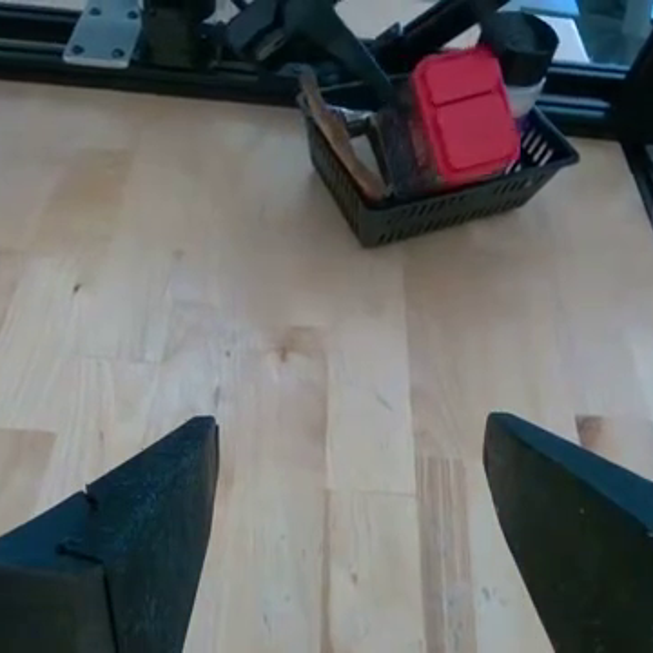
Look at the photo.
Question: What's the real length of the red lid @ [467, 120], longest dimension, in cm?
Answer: ~6.9 centimeters.

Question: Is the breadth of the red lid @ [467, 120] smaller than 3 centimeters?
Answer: No.

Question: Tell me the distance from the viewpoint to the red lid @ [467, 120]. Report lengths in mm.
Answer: ~320 millimeters.

